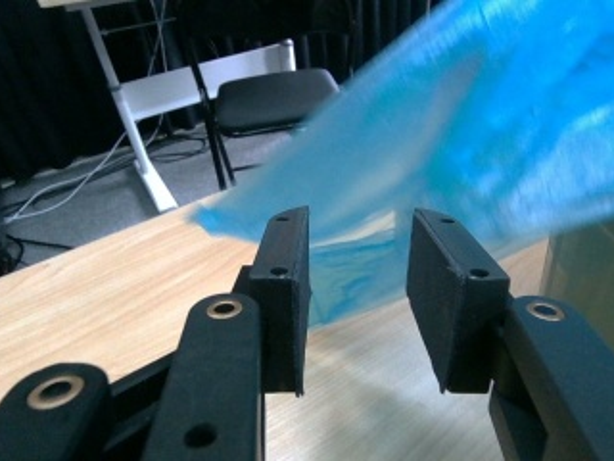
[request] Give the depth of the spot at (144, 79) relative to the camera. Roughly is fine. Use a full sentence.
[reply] The distance between the lens and the spot at (144, 79) is 169 centimetres.
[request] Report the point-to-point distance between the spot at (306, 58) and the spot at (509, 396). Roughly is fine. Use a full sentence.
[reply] The spot at (306, 58) and the spot at (509, 396) are 230 centimetres apart.
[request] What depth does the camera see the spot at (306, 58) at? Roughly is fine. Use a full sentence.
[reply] The estimated depth of the spot at (306, 58) from the camera is 217 centimetres.
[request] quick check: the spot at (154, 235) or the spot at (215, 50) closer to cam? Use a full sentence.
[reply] Between the spot at (154, 235) and the spot at (215, 50), the one closer to the camera is the spot at (154, 235).
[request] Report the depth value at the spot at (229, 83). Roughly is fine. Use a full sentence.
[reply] In camera coordinates, the spot at (229, 83) has a depth of 138 centimetres.
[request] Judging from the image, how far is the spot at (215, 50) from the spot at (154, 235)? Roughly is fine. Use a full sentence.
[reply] The Euclidean distance from the spot at (215, 50) to the spot at (154, 235) measures 162 centimetres.
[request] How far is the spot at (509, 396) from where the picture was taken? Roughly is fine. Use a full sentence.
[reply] In this image, the depth of the spot at (509, 396) is roughly 7 centimetres.
